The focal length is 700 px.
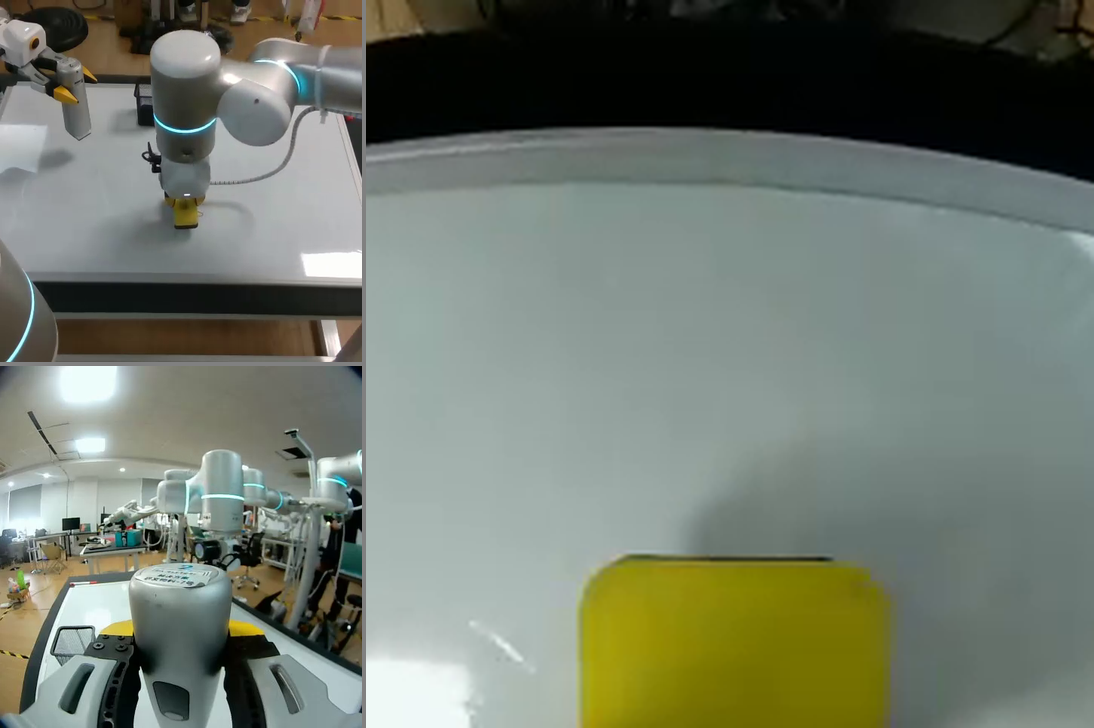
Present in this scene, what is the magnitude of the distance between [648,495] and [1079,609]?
10.8 centimetres

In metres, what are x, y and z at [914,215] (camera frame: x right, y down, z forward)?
(0.046, -0.039, 0.171)

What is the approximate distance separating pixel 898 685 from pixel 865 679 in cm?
5.6

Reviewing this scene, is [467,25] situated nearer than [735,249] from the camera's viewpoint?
No

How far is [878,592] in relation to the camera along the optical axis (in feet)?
0.340

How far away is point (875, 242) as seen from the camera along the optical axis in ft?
0.556

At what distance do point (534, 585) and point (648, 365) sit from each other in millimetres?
57

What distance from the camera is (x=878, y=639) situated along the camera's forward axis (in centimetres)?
10.0

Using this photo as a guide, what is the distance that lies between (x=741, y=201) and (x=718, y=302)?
0.027m

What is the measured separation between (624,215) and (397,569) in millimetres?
103

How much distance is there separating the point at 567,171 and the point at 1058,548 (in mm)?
154

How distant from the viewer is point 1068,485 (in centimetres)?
15.6

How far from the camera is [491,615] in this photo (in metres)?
0.150

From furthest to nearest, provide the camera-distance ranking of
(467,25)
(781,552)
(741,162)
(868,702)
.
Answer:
(467,25), (741,162), (781,552), (868,702)

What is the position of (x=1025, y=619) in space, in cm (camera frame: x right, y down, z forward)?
(7.1, 5.8, 14.8)

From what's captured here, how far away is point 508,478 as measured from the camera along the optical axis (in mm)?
157

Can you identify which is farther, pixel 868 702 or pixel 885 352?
pixel 885 352

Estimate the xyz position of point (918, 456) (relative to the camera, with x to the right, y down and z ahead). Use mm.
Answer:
(44, 20, 158)

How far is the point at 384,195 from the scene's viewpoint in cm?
17.6

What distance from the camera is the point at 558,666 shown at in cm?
14.7

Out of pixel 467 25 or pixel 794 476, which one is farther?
pixel 467 25

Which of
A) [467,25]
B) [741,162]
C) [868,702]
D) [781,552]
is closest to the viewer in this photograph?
[868,702]

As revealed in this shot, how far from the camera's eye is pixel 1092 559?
0.152m
